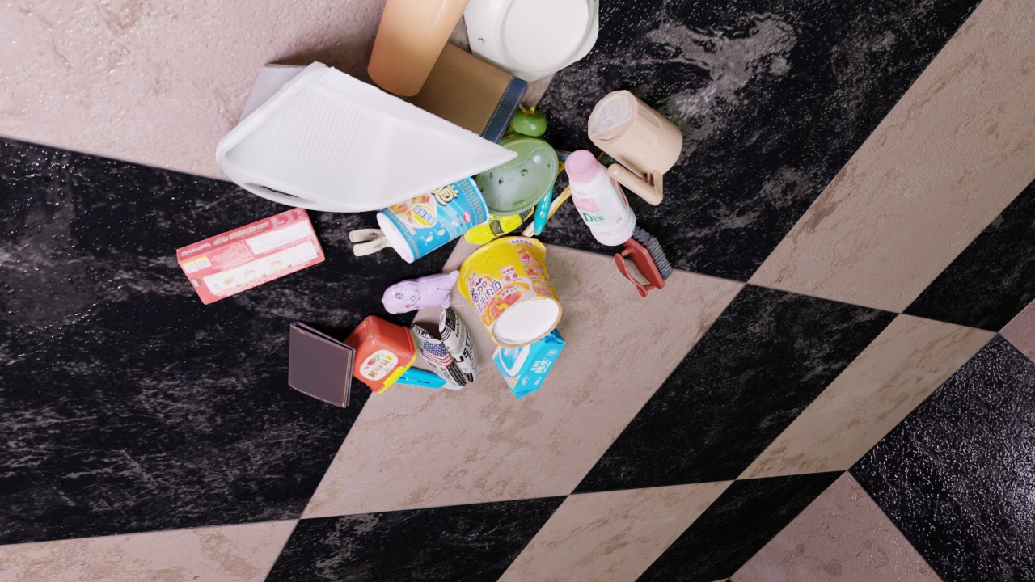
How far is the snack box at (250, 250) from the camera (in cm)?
88.2
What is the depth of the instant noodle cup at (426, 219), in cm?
89.2
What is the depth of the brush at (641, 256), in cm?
119.8
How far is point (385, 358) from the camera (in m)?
1.018
